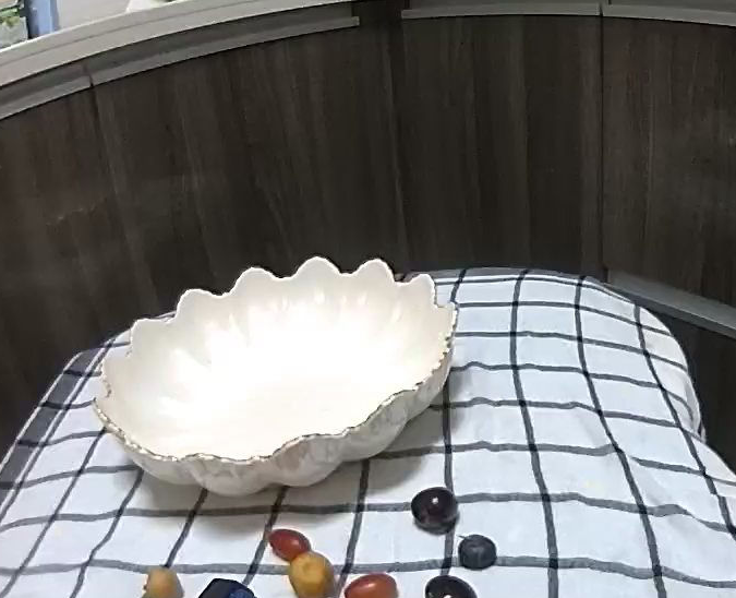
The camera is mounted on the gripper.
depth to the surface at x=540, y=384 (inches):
19.6
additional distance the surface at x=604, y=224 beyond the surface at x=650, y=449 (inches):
13.7
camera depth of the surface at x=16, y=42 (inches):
39.5
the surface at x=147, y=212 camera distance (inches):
32.1
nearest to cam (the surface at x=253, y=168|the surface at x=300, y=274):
surface at x=300, y=274
